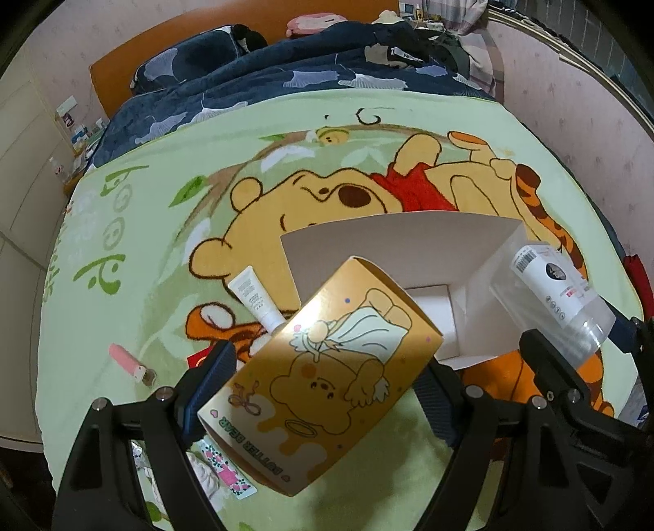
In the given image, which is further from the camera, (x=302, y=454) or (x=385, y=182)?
(x=385, y=182)

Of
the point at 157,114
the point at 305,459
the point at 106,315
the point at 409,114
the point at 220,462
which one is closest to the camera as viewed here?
the point at 305,459

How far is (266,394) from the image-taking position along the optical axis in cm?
6.9

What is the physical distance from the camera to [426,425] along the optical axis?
25.3 cm

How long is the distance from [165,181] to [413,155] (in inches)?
21.92

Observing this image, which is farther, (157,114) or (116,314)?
(157,114)

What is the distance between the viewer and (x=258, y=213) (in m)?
0.41

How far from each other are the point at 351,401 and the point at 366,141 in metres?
0.52

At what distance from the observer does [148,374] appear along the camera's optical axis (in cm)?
29.5

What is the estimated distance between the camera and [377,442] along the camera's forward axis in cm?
25.0

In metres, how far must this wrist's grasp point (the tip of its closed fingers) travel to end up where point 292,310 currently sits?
0.20

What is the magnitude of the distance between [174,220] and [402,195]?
42.3cm

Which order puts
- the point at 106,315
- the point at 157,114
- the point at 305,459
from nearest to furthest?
the point at 305,459 < the point at 106,315 < the point at 157,114

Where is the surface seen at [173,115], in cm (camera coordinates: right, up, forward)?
(-54.2, 58.0, 67.4)

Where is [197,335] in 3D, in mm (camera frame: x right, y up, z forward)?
(-177, -90, 325)

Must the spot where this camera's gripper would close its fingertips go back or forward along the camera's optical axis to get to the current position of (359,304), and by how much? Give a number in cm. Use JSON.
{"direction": "back", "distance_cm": 5.1}

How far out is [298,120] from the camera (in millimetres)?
523

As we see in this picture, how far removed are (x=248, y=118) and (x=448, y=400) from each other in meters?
0.70

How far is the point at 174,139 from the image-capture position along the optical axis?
1.877 feet

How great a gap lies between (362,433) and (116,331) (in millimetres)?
456

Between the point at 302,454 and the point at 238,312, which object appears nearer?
the point at 302,454

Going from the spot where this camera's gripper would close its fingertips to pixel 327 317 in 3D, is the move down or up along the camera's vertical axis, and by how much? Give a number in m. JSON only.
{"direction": "up", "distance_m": 0.021}

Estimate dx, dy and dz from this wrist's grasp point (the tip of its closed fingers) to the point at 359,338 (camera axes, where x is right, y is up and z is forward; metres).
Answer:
(0.012, 0.015, -0.055)

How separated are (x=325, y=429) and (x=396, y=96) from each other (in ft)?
2.65

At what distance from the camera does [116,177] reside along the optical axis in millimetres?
531

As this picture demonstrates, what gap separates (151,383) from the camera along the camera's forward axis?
0.29 m

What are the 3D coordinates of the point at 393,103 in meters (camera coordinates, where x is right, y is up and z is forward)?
(0.202, 0.471, 0.563)
